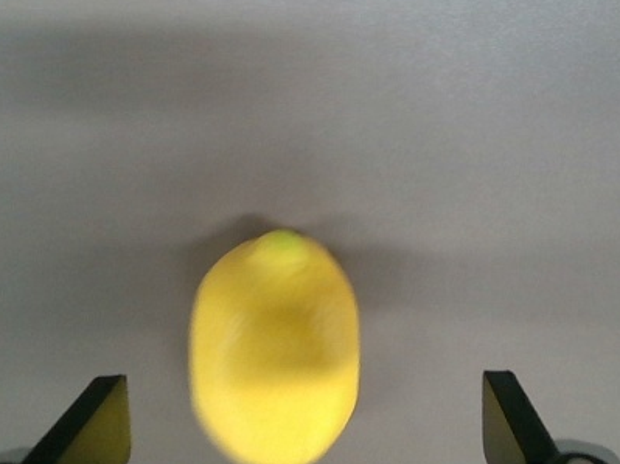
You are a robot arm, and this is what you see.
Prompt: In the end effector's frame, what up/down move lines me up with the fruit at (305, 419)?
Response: 3.2 cm down

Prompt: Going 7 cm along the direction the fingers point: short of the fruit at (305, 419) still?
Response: no

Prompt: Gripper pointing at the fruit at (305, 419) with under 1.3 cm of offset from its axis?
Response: no

